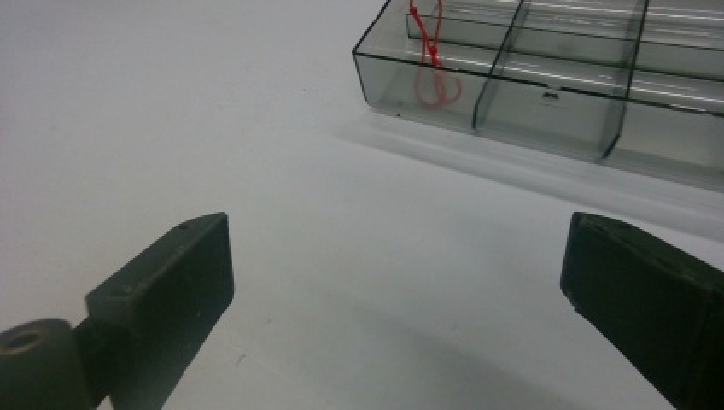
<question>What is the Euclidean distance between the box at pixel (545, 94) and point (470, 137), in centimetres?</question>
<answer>Estimated: 5.1 centimetres.</answer>
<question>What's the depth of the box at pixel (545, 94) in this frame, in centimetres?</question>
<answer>Estimated at 14.8 centimetres.</answer>
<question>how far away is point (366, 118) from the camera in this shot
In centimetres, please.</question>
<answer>Close to 21.6 centimetres.</answer>
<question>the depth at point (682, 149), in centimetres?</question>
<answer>The camera is 14.8 centimetres from point (682, 149).</answer>
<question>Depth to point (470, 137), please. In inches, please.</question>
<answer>It's roughly 7.7 inches from the lens.</answer>
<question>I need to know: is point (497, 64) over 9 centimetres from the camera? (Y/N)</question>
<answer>Y</answer>
